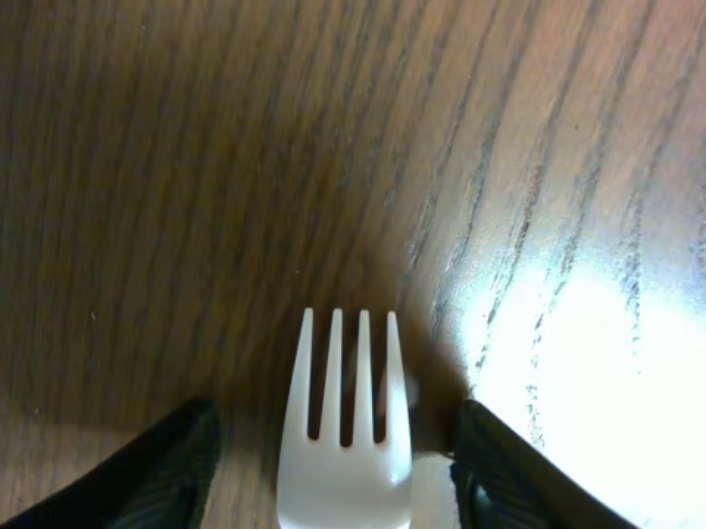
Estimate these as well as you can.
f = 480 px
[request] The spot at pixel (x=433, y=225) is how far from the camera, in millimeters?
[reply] 84 mm
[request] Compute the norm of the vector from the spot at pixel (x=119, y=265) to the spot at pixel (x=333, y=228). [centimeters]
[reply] 3.9 cm
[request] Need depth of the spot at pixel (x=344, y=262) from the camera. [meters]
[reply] 0.085 m
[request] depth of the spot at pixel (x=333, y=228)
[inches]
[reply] 3.3 in
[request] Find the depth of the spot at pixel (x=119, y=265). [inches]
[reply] 3.3 in
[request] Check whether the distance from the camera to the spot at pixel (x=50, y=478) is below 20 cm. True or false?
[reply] true
